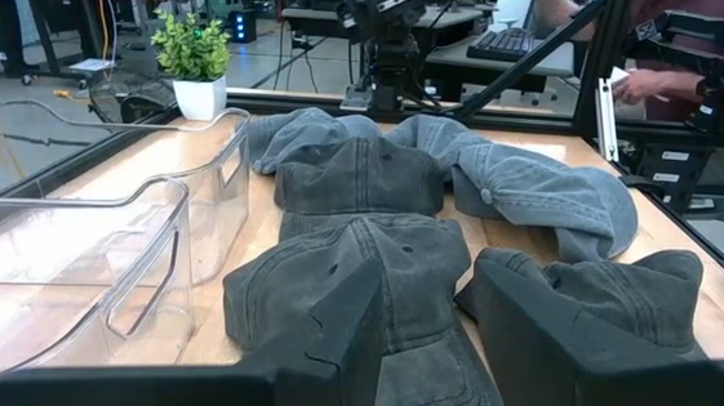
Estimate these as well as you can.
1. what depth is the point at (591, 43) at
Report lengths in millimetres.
about 697 millimeters
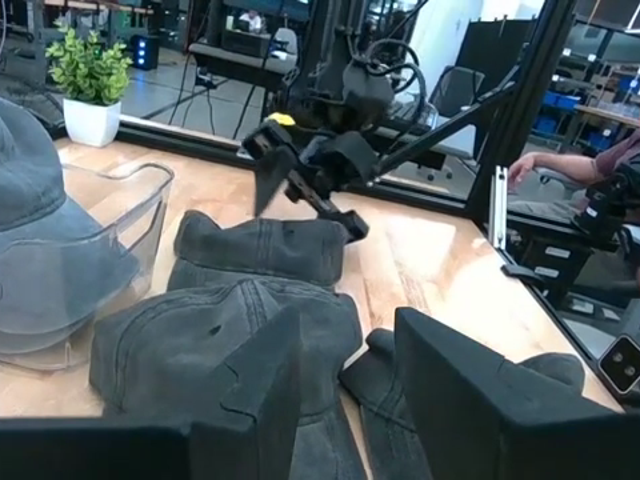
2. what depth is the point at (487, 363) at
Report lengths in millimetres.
about 73 millimeters
